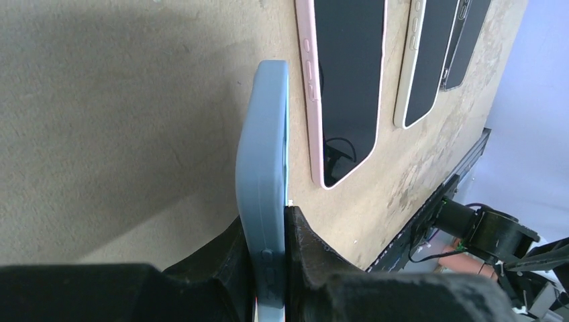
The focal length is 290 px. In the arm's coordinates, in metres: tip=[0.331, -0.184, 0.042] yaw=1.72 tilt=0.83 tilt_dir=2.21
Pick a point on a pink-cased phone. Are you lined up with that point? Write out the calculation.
Pink-cased phone: pixel (308, 51)
Where the gripper would land, going straight down: (234, 186)
Error right in the image ~ 0.049 m
Error up in the image ~ 0.072 m
Image right, in the arm's axes = (cos(yaw), sin(yaw)) = (cos(1.72), sin(1.72)) = (-0.149, 0.989)
Image up, in the arm's axes = (-sin(yaw), cos(yaw)) = (-0.989, -0.149)
Move = error right * image right + error up * image up = 0.049 * (-0.149, 0.989) + 0.072 * (-0.989, -0.149) = (-0.079, 0.038) m
Goal = tip + move = (0.331, -0.184) + (-0.079, 0.038) = (0.252, -0.146) m
Distance to move = sqrt((-0.079)**2 + 0.038**2) = 0.088 m
Lined up (within 0.02 m)? 0.088 >= 0.02, so no
